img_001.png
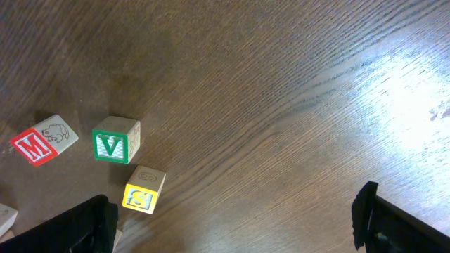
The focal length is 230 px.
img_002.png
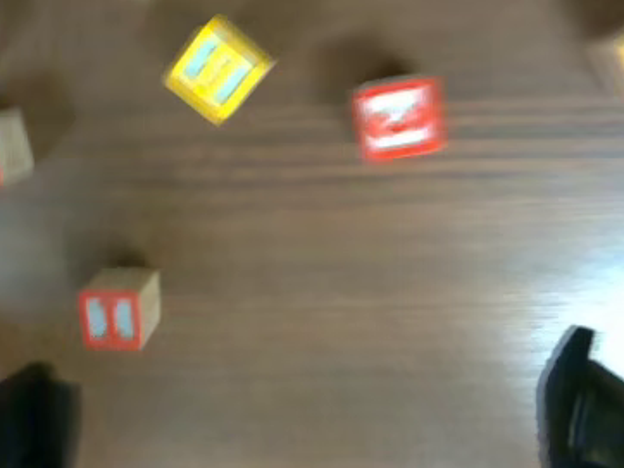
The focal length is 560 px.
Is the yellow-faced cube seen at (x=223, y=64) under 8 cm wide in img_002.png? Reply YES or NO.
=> YES
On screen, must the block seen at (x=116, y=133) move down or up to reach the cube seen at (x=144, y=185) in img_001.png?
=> down
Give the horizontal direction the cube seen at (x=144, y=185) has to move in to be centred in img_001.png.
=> right
